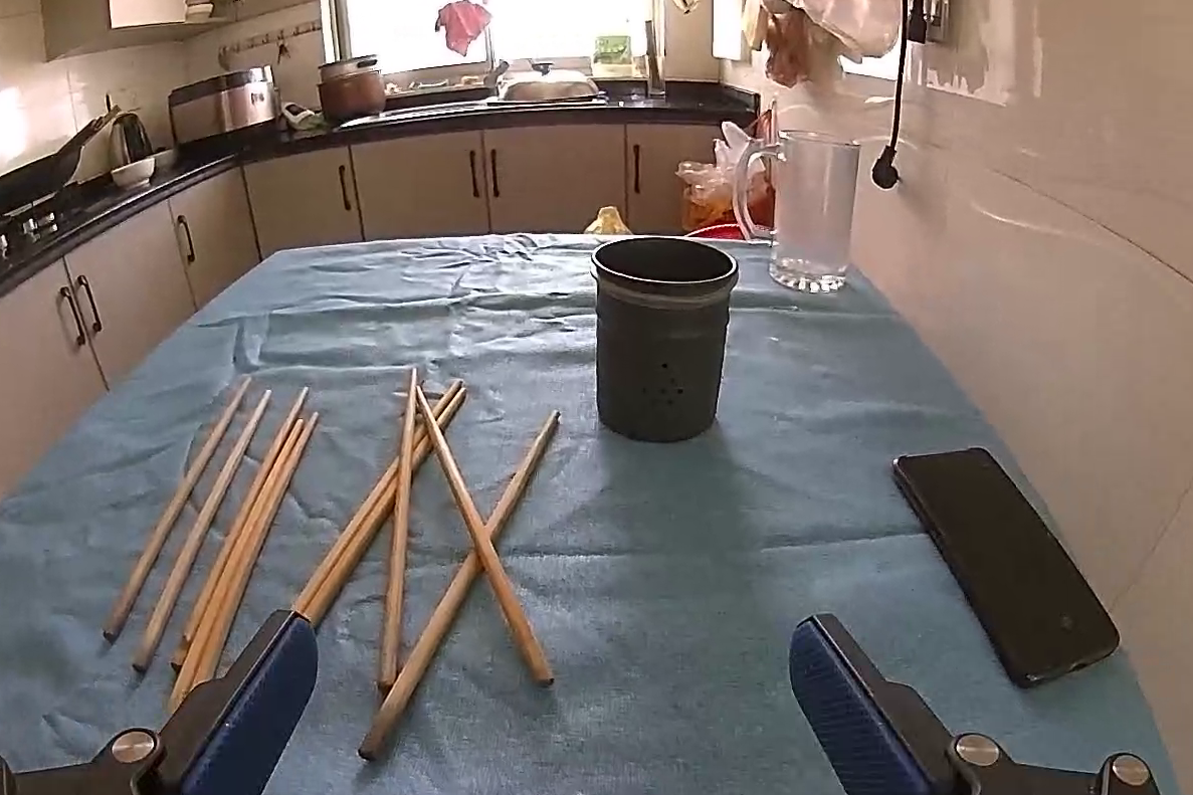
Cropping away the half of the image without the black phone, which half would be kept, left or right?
right
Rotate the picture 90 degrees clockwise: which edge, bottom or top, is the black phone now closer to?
bottom
